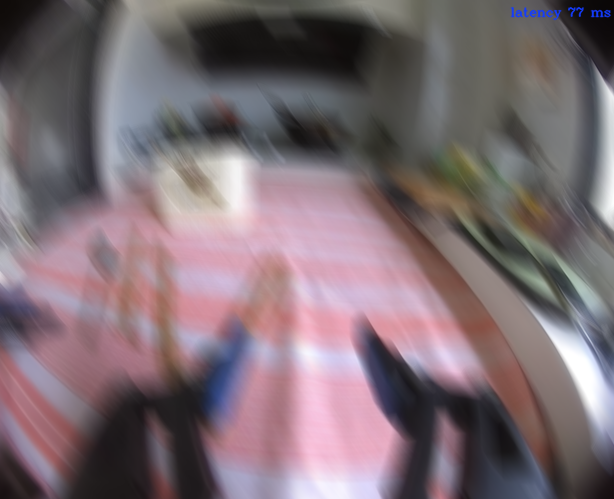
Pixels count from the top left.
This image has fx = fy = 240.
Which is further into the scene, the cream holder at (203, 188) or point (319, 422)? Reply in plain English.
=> As for the cream holder at (203, 188) and point (319, 422), the farther away is the cream holder at (203, 188).
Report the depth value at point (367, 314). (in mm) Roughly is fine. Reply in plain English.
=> Point (367, 314) is at a depth of 237 mm.
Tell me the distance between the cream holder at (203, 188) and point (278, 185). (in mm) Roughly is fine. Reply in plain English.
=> A string stretched from the cream holder at (203, 188) to point (278, 185) would measure 328 mm.
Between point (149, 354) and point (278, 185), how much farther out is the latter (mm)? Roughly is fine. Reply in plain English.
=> Point (278, 185) is farther from the camera than point (149, 354) by 475 mm.
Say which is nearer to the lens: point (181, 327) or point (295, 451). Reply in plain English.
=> Looking at point (181, 327) and point (295, 451), the camera sits closer to point (295, 451).
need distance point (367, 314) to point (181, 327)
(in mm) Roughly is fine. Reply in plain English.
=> Point (181, 327) lies at a distance from point (367, 314) of about 188 mm.
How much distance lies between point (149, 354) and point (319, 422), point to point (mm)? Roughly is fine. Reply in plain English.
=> A straight line from point (149, 354) to point (319, 422) would be 153 mm long.
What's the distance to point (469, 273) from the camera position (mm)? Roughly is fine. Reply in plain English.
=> From where the picture was taken, point (469, 273) is about 275 mm away.
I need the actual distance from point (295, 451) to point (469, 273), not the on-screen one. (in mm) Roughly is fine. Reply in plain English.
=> The actual distance between point (295, 451) and point (469, 273) is close to 309 mm.
